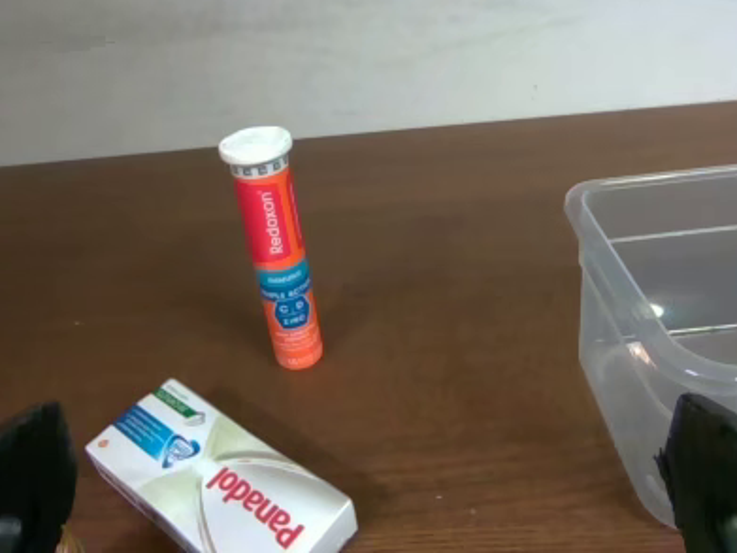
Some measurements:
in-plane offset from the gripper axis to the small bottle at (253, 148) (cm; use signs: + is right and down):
(-5.4, 2.3)
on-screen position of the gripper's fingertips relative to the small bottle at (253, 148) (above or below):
below
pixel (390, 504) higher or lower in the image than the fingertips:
lower
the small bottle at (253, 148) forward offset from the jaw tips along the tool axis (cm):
19.2
